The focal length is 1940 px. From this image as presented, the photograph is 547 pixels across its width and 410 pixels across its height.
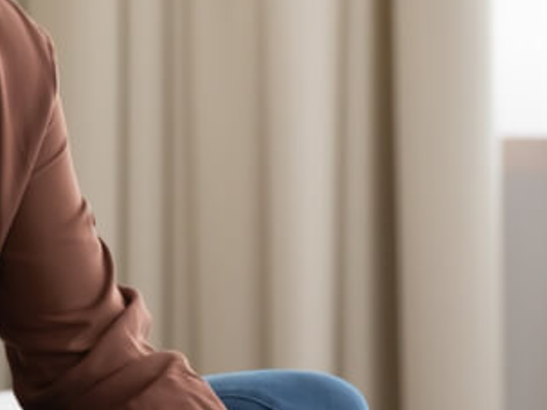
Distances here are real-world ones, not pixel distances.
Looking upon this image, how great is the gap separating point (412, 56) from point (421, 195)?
8.6 inches

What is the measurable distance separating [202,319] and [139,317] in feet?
6.09

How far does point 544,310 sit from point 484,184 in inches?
11.1

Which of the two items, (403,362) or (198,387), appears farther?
(403,362)

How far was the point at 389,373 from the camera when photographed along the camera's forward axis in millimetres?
3278

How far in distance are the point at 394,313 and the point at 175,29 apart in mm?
605

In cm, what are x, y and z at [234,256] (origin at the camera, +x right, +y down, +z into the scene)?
(-7, 9, 328)

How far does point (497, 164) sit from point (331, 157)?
0.91 ft

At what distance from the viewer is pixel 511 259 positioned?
322 cm

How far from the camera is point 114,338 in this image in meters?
1.41

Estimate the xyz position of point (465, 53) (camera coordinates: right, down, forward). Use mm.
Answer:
(296, -237, 3055)

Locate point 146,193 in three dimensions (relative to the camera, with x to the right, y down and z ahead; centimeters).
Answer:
(-22, -2, 330)

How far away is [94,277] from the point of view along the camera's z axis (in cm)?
145

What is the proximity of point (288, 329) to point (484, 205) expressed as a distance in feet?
1.26

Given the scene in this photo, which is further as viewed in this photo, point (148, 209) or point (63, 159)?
point (148, 209)

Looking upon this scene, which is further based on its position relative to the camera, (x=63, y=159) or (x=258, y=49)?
(x=258, y=49)

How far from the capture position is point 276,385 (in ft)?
4.79

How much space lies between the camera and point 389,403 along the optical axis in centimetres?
328

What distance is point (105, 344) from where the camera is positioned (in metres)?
1.41

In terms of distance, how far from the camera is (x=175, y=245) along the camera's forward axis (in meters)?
3.34

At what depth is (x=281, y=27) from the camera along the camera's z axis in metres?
3.17
